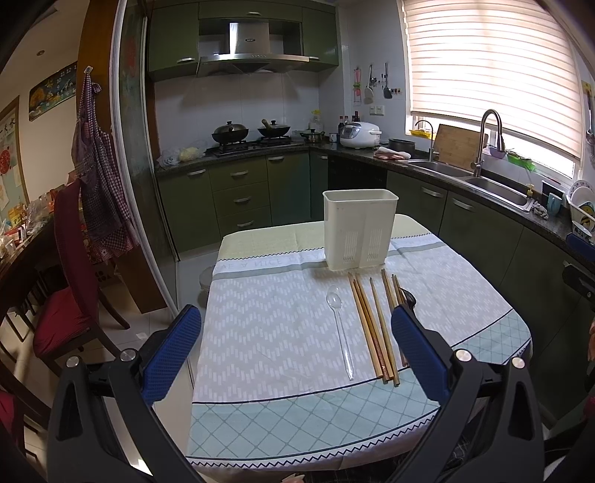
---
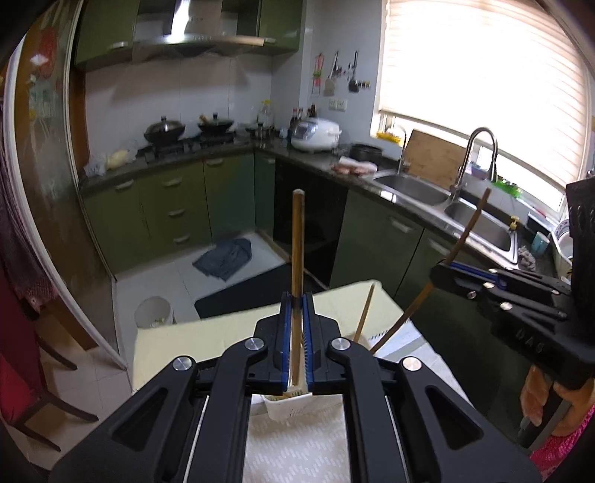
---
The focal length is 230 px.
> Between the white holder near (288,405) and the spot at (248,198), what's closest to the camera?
The white holder near (288,405).
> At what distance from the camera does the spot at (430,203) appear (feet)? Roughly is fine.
3 ft.
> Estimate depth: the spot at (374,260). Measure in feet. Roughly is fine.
3 ft.
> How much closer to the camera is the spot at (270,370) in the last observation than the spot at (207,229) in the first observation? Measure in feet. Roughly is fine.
6 ft.
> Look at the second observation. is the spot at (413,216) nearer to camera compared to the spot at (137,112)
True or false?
True.
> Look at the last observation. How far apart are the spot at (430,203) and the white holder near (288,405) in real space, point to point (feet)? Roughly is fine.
3 ft.
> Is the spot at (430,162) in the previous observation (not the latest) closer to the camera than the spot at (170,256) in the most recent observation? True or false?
True.
